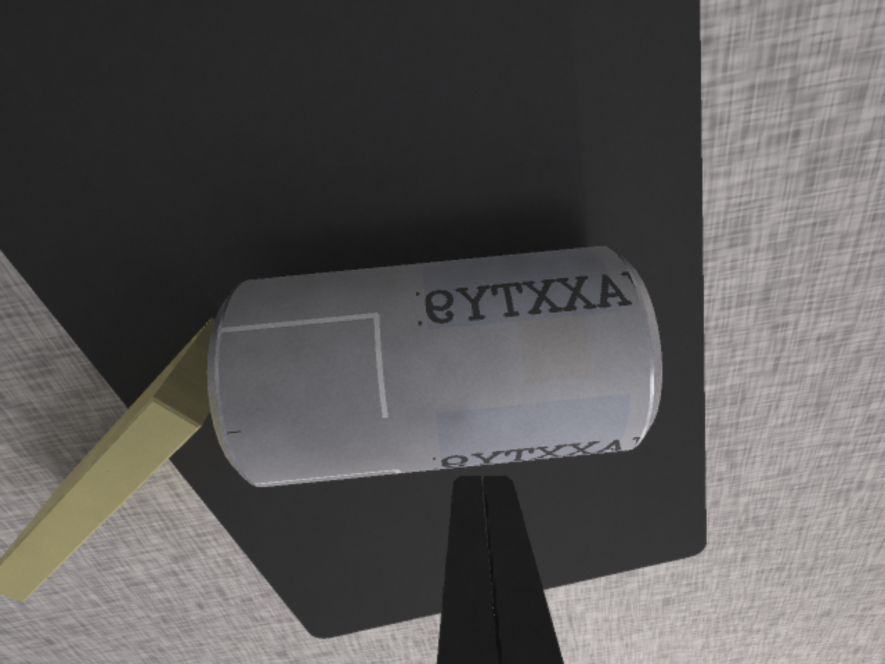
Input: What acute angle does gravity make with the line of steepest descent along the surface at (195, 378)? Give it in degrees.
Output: 0
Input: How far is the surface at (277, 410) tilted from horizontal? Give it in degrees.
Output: 20
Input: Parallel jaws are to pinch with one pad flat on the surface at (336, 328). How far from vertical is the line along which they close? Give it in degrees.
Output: 56
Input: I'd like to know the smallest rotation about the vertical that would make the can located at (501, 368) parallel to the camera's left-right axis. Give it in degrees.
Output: 5
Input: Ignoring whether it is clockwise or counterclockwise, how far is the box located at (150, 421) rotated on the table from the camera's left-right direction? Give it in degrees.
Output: 44
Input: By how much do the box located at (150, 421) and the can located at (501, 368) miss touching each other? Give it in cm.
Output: 1.1
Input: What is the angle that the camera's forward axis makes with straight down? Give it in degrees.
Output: 30
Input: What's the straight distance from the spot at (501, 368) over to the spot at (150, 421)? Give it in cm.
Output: 10.4
